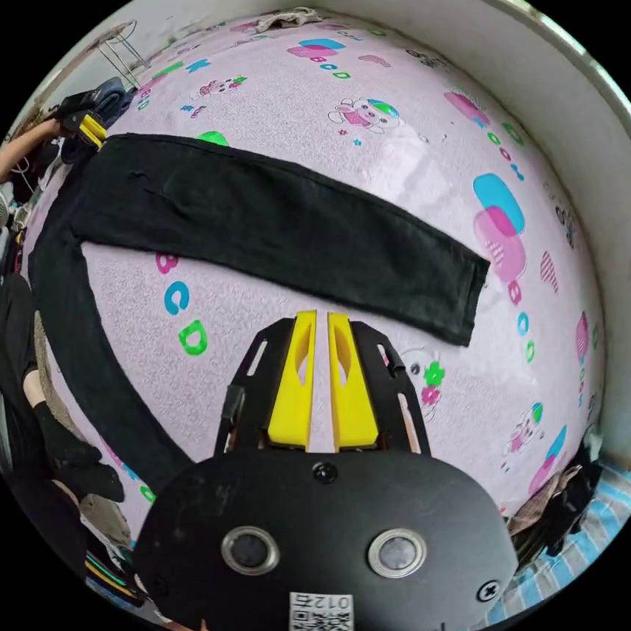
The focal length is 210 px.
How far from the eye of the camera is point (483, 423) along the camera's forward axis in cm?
26.1

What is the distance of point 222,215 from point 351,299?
21.4 cm

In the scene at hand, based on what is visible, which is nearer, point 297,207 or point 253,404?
point 253,404

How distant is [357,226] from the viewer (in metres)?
0.27

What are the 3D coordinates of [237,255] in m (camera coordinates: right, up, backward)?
(-0.103, 0.078, -0.257)

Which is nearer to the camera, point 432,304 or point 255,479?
point 255,479

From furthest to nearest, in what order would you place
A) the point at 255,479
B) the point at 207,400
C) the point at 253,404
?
1. the point at 207,400
2. the point at 253,404
3. the point at 255,479

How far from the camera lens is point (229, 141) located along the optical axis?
273 mm

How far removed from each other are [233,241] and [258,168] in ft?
0.40

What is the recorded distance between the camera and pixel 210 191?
260 mm

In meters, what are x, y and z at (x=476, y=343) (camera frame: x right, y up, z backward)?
(0.250, -0.045, -0.265)

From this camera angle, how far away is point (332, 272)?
0.26 metres

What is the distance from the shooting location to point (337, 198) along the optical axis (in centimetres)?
26.5

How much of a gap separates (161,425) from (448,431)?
452 millimetres

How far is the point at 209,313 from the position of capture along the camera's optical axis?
10.22 inches

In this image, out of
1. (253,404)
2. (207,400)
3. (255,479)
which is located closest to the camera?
(255,479)

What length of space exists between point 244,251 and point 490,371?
16.68 inches

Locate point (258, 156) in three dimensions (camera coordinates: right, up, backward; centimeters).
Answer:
(-9.1, 24.6, -26.3)

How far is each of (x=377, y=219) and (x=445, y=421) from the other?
32.1 centimetres

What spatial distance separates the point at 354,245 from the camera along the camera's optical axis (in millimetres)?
265

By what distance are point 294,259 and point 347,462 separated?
0.24 metres

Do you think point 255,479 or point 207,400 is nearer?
point 255,479

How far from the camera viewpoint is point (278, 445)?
0.06 m
